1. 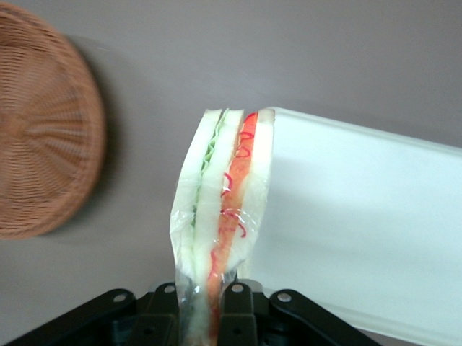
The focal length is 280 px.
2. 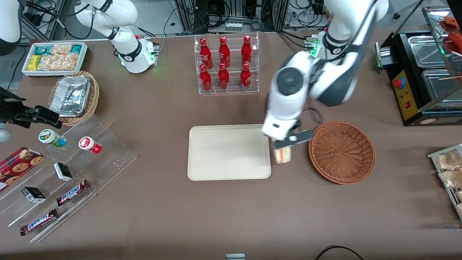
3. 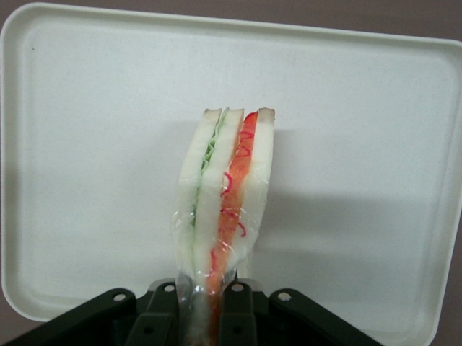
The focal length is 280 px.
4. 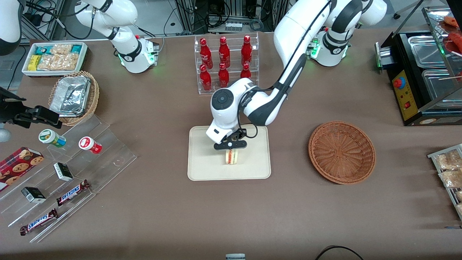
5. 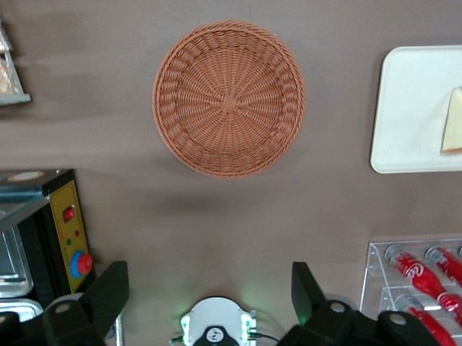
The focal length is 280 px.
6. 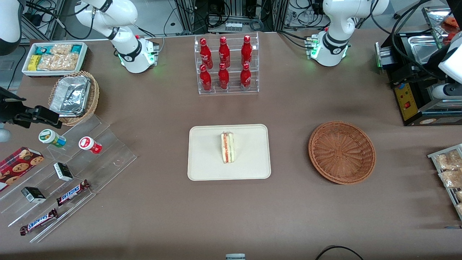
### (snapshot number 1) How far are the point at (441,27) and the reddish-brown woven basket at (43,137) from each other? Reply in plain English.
The Euclidean distance from the point at (441,27) to the reddish-brown woven basket at (43,137) measures 0.528 metres.

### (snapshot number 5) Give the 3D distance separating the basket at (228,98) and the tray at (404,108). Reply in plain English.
Straight-line distance, the basket at (228,98) to the tray at (404,108): 0.382 metres.

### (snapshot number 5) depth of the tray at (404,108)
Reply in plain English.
From where the picture was taken, the tray at (404,108) is about 0.602 metres away.

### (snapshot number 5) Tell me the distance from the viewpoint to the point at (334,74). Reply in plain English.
The camera is separated from the point at (334,74) by 0.578 metres.

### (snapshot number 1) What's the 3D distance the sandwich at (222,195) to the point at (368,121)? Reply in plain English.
Going straight from the sandwich at (222,195) to the point at (368,121) covers 0.286 metres.

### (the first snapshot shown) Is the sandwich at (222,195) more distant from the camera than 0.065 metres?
yes

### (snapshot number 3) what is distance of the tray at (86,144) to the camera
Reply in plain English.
The tray at (86,144) is at a depth of 0.238 metres.

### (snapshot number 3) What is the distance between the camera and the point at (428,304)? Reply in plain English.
The estimated depth of the point at (428,304) from the camera is 0.245 metres.

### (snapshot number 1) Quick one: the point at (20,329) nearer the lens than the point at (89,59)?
no

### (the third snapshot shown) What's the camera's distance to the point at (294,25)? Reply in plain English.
Looking through the camera, the point at (294,25) is about 0.222 metres away.

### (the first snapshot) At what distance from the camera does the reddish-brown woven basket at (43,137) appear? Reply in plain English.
The camera sees the reddish-brown woven basket at (43,137) at a depth of 0.383 metres.

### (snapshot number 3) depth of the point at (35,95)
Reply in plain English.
The camera is separated from the point at (35,95) by 0.234 metres.

